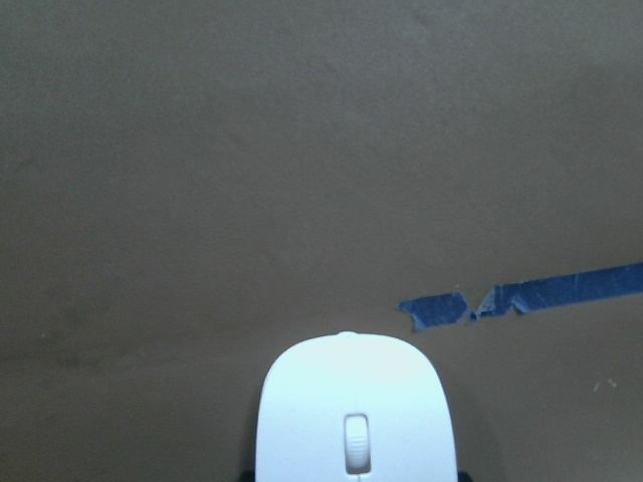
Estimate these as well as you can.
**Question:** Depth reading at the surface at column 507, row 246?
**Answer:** Approximately 15.0 cm.

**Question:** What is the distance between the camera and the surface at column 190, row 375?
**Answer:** 14.6 cm or so.

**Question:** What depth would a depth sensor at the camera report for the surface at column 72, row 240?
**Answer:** It's about 14.2 cm away.

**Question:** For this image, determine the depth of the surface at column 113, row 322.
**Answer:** 14.4 cm from the camera.

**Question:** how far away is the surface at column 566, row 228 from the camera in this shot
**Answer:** About 15.0 cm from the camera.

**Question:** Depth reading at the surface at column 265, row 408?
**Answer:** About 13.2 cm from the camera.

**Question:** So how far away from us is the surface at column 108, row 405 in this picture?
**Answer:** It's about 14.5 cm away.

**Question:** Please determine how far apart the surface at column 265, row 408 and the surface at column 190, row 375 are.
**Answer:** Close to 2.9 cm.

